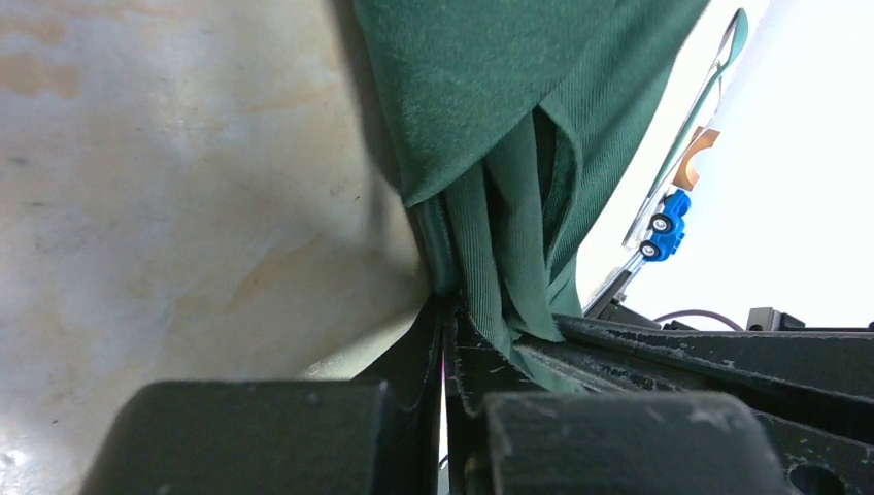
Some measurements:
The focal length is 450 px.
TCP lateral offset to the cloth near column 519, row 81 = right 1.7 cm
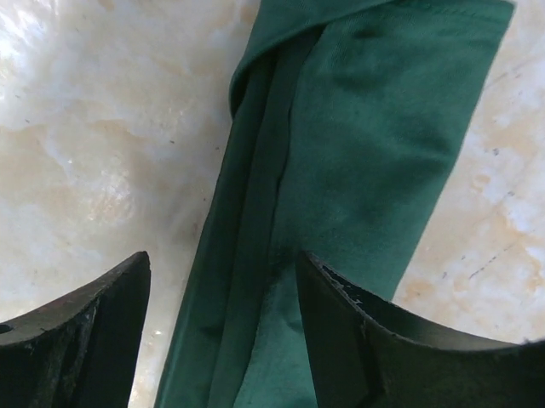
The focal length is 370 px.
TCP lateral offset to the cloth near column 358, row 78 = right 5.2 cm
